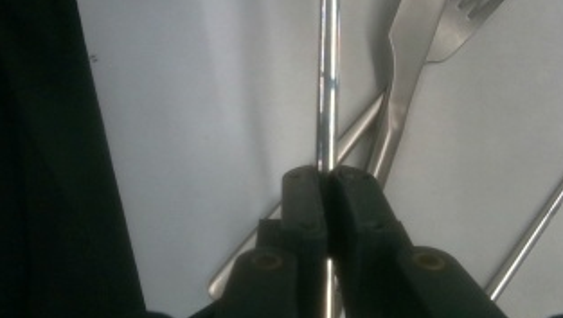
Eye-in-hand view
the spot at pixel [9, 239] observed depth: 20.6 centimeters
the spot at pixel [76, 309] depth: 23.1 centimeters
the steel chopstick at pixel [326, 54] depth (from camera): 10.3 centimeters
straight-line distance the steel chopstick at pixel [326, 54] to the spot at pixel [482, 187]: 10.7 centimeters
